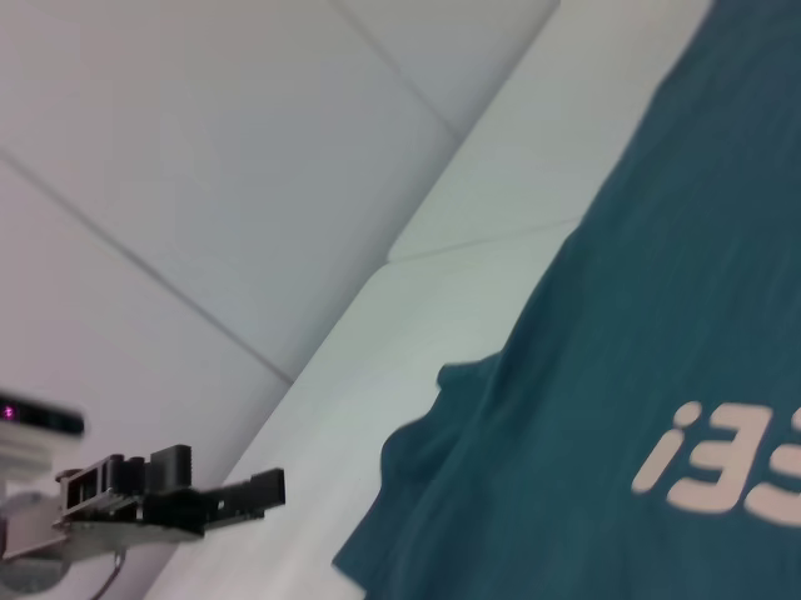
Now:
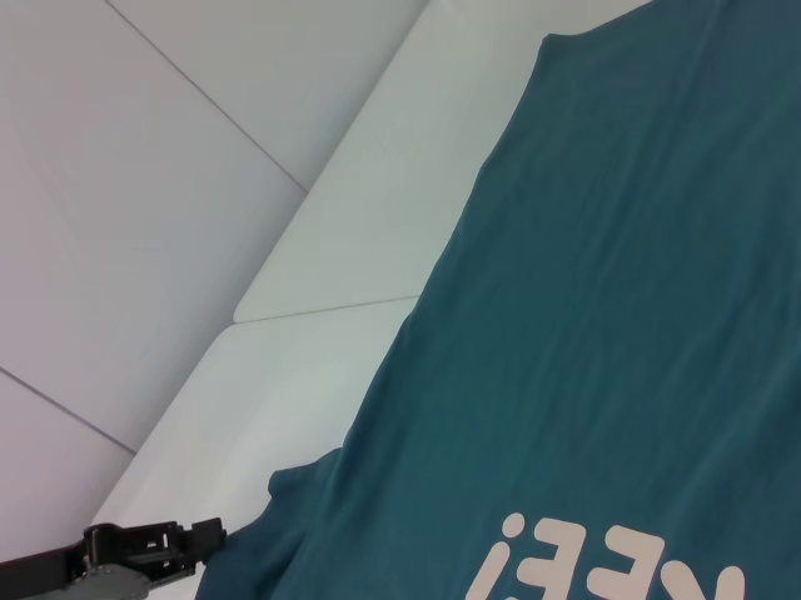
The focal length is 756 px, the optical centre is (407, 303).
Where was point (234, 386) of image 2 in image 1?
[390, 315]
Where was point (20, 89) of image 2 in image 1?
[205, 30]
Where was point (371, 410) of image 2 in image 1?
[530, 320]
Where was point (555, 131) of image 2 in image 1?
[738, 44]
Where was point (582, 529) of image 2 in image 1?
[768, 410]
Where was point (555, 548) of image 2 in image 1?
[735, 430]
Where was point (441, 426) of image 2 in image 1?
[606, 330]
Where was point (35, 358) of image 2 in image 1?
[210, 283]
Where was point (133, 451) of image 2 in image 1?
[291, 380]
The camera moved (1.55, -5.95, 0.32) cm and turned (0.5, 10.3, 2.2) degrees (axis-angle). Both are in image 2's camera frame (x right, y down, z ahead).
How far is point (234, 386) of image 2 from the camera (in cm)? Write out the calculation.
Same point in image 1: (390, 315)
Lens distortion: small
With the camera's turn undone = (390, 315) rotated by (-0.5, -10.3, -2.2) degrees = (253, 325)
Disparity in y = 325 - 386 = -61 px
Pixels from centre = 325 - 303 = 22 px
Depth = (focal length · move down - pixels from centre · move ahead) / disparity = (756 · (-5.95) - 22 · 0.32) / (-61) = (-4498.2 - 7.04) / (-61) = -4505.24 / (-61) = 73.9 cm
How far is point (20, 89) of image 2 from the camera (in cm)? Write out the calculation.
Same point in image 1: (205, 30)
Lens distortion: small
With the camera's turn undone = (205, 30) rotated by (-0.5, -10.3, -2.2) degrees = (40, 30)
Disparity in y = 30 - 89 = -59 px
Pixels from centre = 30 - 303 = -273 px
Depth = (focal length · move down - pixels from centre · move ahead) / disparity = (756 · (-5.95) - (-273) · 0.32) / (-59) = (-4498.2 - (-87.36)) / (-59) = -4410.84 / (-59) = 74.8 cm
